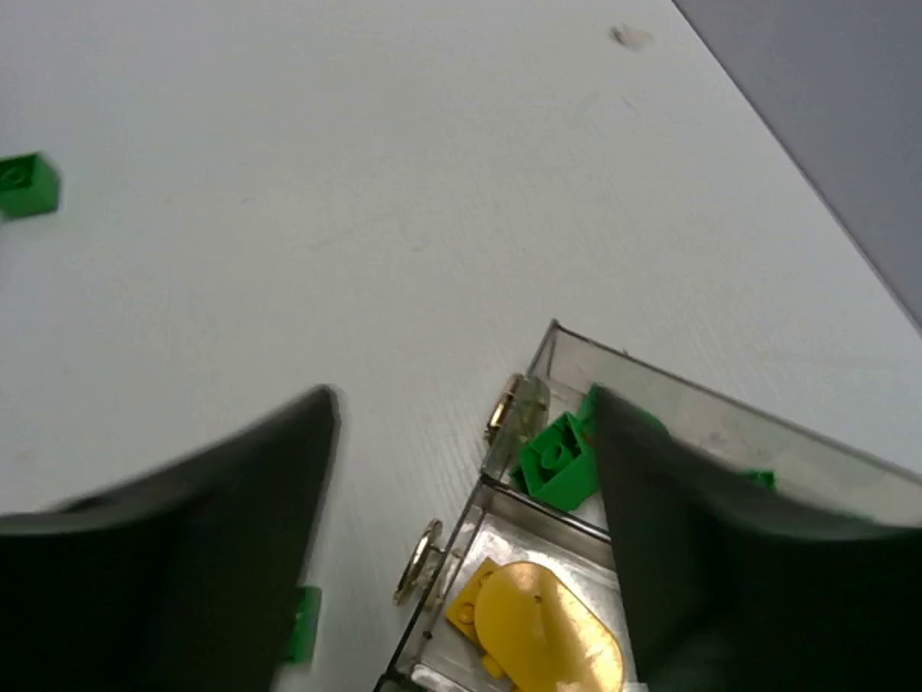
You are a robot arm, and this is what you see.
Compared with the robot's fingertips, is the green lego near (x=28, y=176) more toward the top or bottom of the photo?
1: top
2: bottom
1

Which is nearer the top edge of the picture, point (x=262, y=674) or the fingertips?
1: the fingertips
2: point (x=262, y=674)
1

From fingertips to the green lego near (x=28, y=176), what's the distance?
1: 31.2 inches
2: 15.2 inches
2

